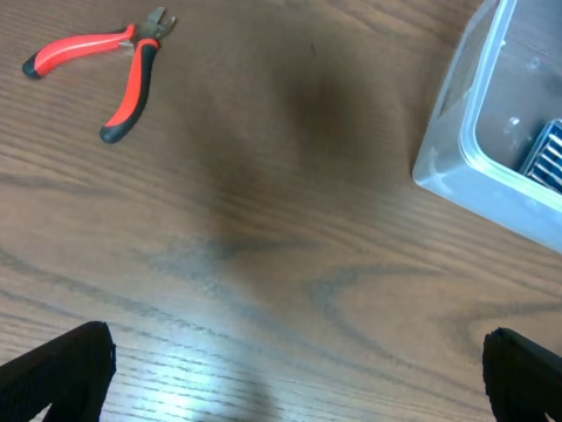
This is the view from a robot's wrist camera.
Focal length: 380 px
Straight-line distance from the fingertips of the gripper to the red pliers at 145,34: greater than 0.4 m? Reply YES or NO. NO
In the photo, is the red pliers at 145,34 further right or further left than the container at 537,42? left
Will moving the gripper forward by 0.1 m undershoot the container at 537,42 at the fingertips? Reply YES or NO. YES
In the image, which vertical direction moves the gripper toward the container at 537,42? up
